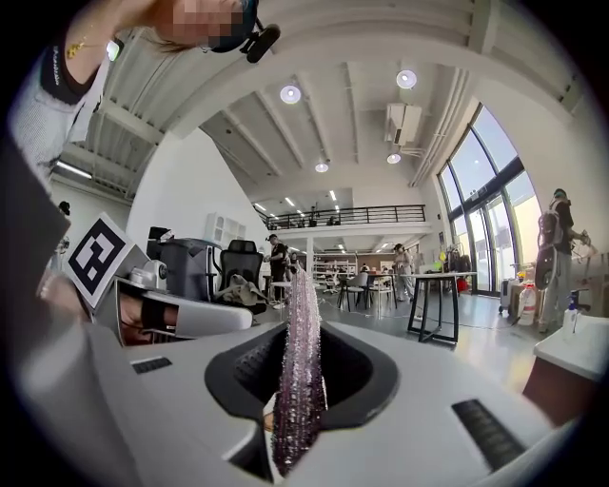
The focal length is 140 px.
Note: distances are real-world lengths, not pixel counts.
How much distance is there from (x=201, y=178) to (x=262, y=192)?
5.019 m

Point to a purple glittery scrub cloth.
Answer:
(303,381)

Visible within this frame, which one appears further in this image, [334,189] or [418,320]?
[334,189]

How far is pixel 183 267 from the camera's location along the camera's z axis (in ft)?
3.666

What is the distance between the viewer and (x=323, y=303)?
3207 mm

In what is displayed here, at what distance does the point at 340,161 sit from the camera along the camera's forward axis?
20.770 ft

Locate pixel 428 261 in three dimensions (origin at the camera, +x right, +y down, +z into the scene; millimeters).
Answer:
(5189, 613, 4998)

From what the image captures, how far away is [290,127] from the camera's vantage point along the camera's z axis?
4520 millimetres

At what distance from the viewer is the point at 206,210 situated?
255.2 cm

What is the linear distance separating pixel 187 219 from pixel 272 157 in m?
5.169

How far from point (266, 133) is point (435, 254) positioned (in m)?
8.049

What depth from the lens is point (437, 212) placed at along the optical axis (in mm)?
4258

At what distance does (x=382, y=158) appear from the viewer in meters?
5.643

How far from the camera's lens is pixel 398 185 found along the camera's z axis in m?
5.684

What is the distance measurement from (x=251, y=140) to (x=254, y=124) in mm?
662

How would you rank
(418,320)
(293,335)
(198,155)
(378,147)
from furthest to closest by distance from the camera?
1. (378,147)
2. (198,155)
3. (418,320)
4. (293,335)

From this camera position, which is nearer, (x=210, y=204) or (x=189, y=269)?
(x=189, y=269)

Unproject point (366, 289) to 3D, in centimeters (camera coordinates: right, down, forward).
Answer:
(125.2, 89.5, 278.8)
